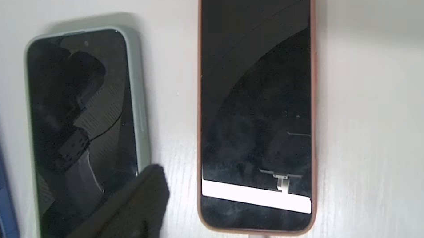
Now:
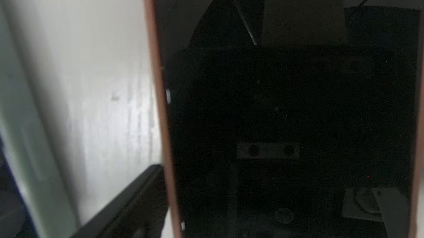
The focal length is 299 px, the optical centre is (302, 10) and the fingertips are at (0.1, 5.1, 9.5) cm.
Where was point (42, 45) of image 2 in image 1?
[151, 67]
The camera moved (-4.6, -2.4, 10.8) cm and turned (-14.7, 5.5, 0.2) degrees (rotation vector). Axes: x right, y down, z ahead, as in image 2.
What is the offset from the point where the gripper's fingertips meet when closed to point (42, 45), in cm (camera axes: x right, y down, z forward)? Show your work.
Match in image 1: (151, 67)
Lens distortion: small
With the camera's turn undone = (151, 67) rotated by (14.7, -5.5, -0.2) degrees = (116, -9)
Parallax in x = 116 − 42 = 74 px
Pixels from centre = 116 − 302 = -186 px
Depth = (focal length × move right − pixels from centre × move ahead) ÷ parallax = (299 × (-4.6) − (-186) × 10.8) ÷ 74 = (-1375.4 − (-2008.8)) ÷ 74 = 633.4 ÷ 74 = 8.6 cm
Right of the camera = (x − centre x) × depth ÷ focal length = (42 − 302) × 8.6 ÷ 299 = -7.5 cm
Down from the camera = (y − centre y) × depth ÷ focal length = (45 − 10) × 8.6 ÷ 299 = 1.0 cm
From the fingertips = (right, down, depth) − fingertips = (-7.5, 1.0, 8.6) − (0.1, 5.1, 9.5) = (-7.6, -4.1, -0.9) cm
If I closed now, would that point be between the fingertips? no
